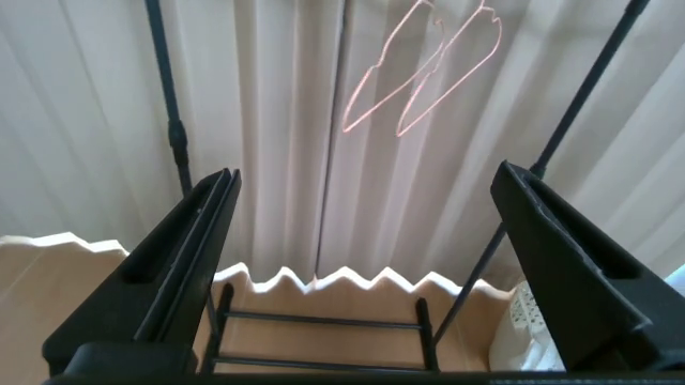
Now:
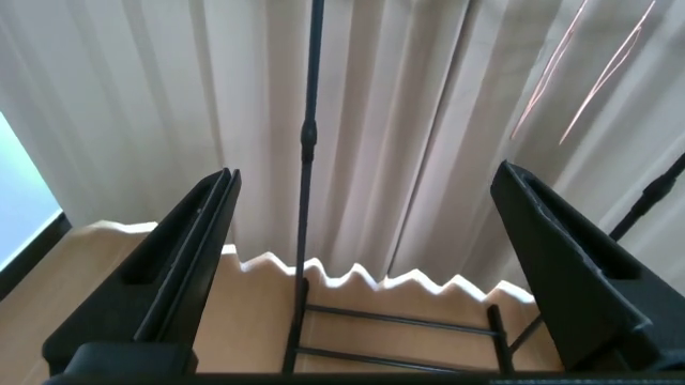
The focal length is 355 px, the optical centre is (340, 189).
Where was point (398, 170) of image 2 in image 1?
[306, 169]
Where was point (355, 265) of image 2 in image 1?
[283, 268]
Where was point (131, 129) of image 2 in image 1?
[20, 136]
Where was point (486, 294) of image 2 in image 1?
[414, 286]
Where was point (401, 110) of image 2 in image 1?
[299, 108]
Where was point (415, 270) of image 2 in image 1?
[344, 267]
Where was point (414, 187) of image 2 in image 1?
[324, 186]
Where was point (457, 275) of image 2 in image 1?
[386, 268]
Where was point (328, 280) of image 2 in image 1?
[254, 285]
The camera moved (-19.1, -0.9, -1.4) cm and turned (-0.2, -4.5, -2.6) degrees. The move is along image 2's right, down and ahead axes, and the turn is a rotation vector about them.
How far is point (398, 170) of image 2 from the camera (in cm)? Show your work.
Same point in image 1: (306, 169)
Lens distortion: small
With the camera's turn undone = (306, 169) rotated by (0.2, 4.5, 2.6) degrees = (335, 167)
Parallax in x = 335 - 398 = -63 px
Pixels from centre = 335 - 340 = -5 px
Depth = (focal length · move right - pixels from centre · move ahead) / parallax = (355 · (-19.1) - (-5) · (-1.4)) / (-63) = (-6780.5 - 7) / (-63) = -6787.5 / (-63) = 107.7 cm
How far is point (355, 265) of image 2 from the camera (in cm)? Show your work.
Same point in image 1: (283, 268)
Lens distortion: small
With the camera's turn undone = (283, 268) rotated by (0.2, 4.5, 2.6) degrees = (308, 264)
Parallax in x = 308 - 355 = -47 px
Pixels from centre = 308 - 340 = -32 px
Depth = (focal length · move right - pixels from centre · move ahead) / parallax = (355 · (-19.1) - (-32) · (-1.4)) / (-47) = (-6780.5 - 44.8) / (-47) = -6825.3 / (-47) = 145.2 cm
